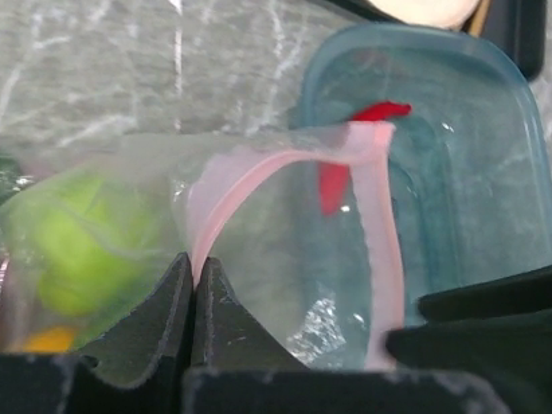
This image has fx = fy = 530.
camera-to-surface at (493, 194) distance ... 565 mm.
distance from camera to the surface at (277, 28) ... 466 mm.
distance the surface at (493, 194) to the surface at (277, 28) ... 283 mm.
